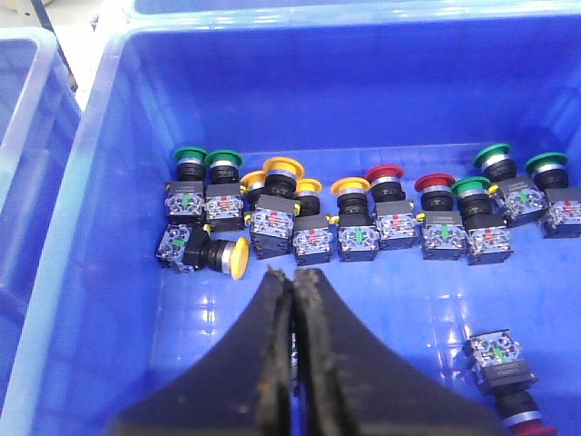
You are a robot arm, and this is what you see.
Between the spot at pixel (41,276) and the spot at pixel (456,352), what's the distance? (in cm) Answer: About 30.8 centimeters
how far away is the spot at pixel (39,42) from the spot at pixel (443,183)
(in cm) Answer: About 36.0 centimeters
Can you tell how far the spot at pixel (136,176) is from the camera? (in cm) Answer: About 35.6 centimeters
